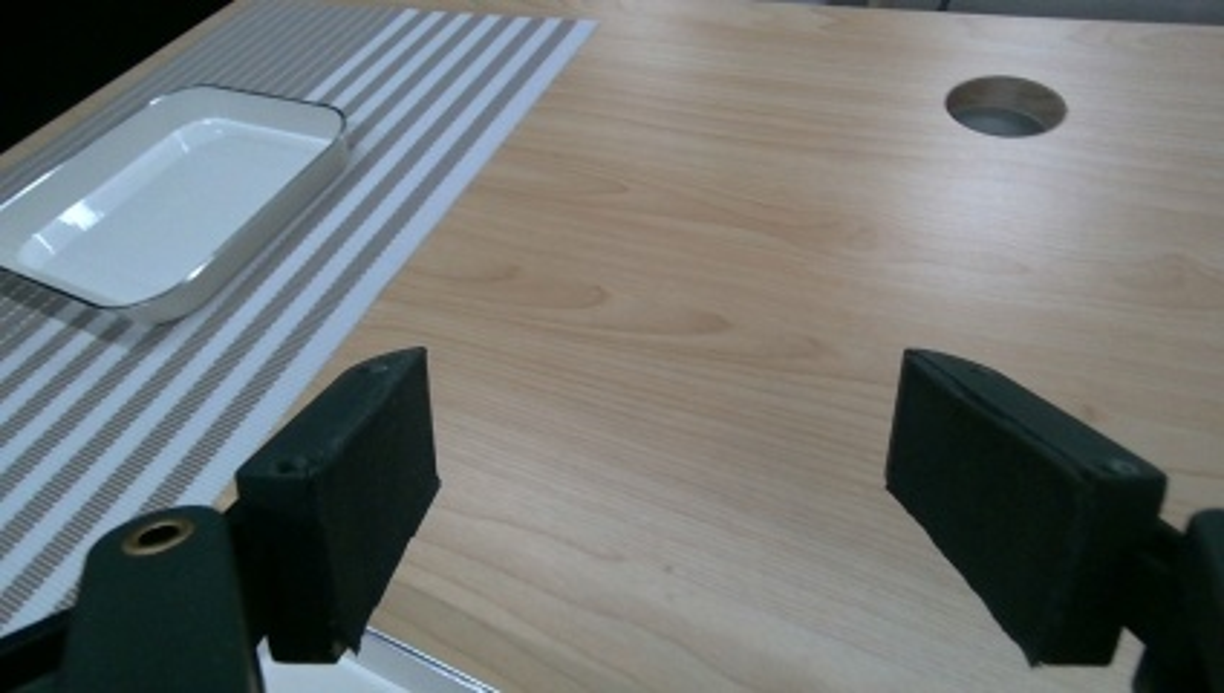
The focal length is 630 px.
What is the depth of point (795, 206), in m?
0.266
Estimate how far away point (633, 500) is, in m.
0.196
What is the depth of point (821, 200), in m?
0.267
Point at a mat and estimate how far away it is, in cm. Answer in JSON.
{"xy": [174, 402], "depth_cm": 24.6}
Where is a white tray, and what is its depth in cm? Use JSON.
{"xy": [165, 197], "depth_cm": 33.4}
